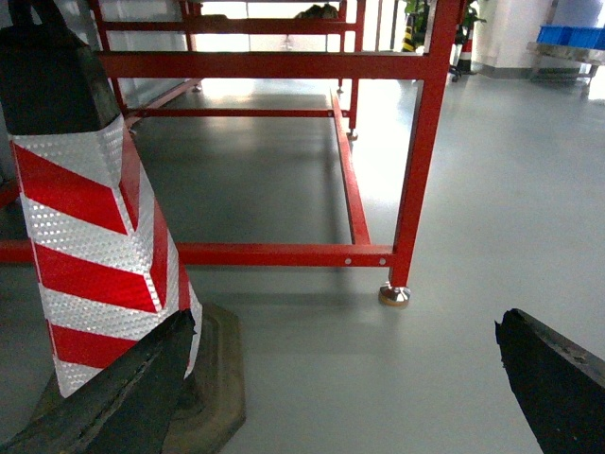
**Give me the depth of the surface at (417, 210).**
Approximately 807 mm.

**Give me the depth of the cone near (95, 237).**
Approximately 503 mm.

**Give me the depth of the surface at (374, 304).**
Approximately 929 mm.

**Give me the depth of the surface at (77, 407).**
Approximately 65 mm.

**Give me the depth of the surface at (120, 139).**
Approximately 513 mm.

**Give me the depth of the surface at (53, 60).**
Approximately 417 mm.

